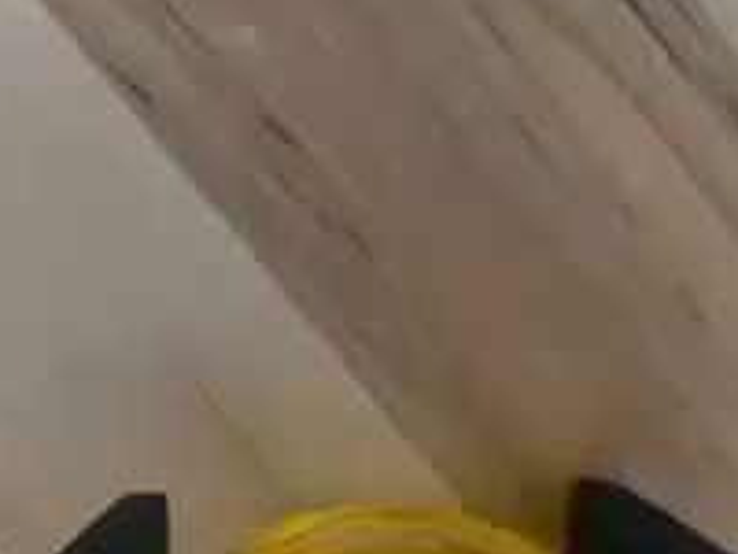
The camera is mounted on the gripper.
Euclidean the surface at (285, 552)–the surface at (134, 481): 1.2 in.
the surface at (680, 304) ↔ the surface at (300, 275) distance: 1.2 in.
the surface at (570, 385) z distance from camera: 4.0 in.
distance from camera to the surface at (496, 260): 3.9 in.
